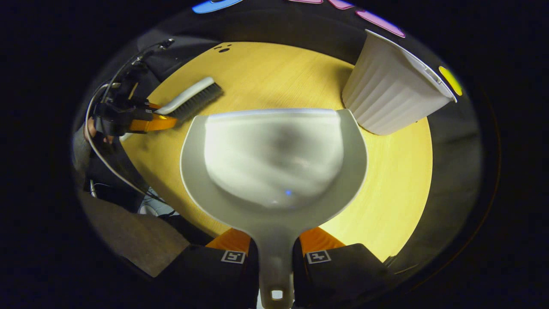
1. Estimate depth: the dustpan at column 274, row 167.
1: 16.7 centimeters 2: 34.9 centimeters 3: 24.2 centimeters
1
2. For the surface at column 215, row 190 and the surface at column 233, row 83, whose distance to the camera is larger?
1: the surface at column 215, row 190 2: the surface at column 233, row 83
2
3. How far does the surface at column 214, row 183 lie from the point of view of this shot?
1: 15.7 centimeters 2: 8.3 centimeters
1
